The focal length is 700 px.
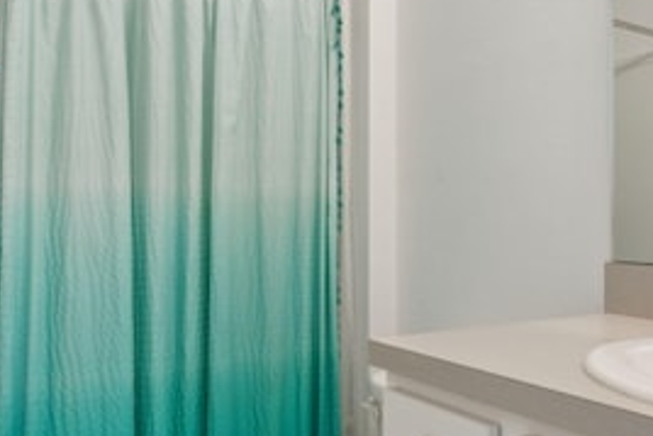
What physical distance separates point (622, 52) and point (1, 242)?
1238 mm

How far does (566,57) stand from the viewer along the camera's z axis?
1351mm

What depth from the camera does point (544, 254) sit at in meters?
1.40

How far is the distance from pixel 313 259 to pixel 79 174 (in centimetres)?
54

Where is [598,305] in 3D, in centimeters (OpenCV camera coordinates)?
(52, 17, 127)

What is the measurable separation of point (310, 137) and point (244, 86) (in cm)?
19

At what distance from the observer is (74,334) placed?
61.1 inches

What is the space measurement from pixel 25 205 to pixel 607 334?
113 centimetres

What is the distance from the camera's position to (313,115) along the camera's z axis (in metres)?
1.76

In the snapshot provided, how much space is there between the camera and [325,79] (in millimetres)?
1777

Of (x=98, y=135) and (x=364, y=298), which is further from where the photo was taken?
(x=364, y=298)

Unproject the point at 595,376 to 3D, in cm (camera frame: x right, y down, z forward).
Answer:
(29, 17, 71)

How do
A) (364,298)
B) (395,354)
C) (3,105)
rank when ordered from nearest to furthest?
(395,354), (3,105), (364,298)

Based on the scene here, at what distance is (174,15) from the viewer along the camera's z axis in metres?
1.66

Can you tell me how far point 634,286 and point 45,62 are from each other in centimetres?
124

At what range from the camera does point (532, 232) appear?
1436 mm

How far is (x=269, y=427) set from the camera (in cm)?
172

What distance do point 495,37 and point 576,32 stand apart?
0.23 meters

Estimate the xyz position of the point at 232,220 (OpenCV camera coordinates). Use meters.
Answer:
(-0.20, 0.00, 1.68)

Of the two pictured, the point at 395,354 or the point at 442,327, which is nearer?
the point at 395,354

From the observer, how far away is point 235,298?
169 cm

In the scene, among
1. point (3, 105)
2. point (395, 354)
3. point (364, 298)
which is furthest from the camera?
point (364, 298)

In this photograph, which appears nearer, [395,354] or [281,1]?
[395,354]
